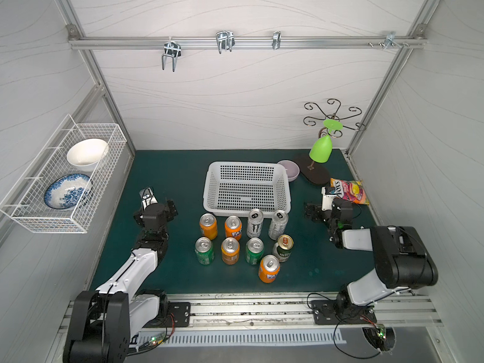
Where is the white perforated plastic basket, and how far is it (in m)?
(228, 184), 1.102 m
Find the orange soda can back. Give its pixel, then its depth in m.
(230, 246), 0.788 m
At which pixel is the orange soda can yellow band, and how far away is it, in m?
(209, 225), 0.845 m
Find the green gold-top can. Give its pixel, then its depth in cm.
(281, 249), 78.8 cm
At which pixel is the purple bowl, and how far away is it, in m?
(292, 169), 1.121 m
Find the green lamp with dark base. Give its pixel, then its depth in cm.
(317, 172), 114.0 cm
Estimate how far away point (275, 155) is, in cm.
123.8
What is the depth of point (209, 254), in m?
0.790
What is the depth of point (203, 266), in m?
0.856
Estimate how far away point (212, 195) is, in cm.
100.5
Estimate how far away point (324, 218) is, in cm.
85.4
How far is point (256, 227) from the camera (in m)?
0.849
